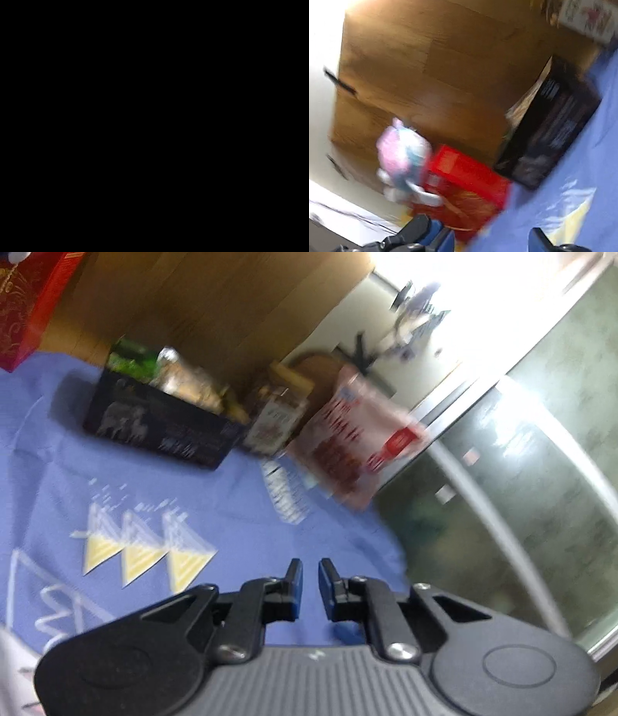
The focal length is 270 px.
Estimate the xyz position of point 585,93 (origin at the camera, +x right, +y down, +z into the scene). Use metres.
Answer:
(0.164, -0.048, 0.353)

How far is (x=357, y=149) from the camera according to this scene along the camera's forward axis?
809 millimetres

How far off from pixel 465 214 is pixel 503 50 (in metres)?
0.388

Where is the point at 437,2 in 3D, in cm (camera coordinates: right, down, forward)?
(-5.6, -24.8, 51.8)

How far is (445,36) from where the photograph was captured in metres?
0.555

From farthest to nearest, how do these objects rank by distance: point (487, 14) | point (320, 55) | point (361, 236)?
point (361, 236) → point (320, 55) → point (487, 14)

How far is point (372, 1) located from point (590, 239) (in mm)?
597

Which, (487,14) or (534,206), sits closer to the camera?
(534,206)

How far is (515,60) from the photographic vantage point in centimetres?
54.8

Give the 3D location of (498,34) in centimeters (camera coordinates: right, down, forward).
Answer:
(6.6, -18.2, 52.7)

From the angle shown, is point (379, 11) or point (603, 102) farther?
point (379, 11)

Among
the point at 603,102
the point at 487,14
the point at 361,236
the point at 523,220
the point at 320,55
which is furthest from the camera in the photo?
the point at 361,236

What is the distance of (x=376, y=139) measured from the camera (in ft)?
2.520

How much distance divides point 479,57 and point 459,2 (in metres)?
0.122

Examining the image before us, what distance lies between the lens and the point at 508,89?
587mm

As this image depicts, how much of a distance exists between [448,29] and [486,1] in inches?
3.92

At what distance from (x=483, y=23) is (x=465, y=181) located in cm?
34.1

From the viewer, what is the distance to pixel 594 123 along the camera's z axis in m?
0.333

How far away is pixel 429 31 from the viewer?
557 mm

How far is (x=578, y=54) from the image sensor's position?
0.502 meters

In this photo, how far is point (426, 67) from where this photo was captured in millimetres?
607

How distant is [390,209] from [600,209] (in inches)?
33.61
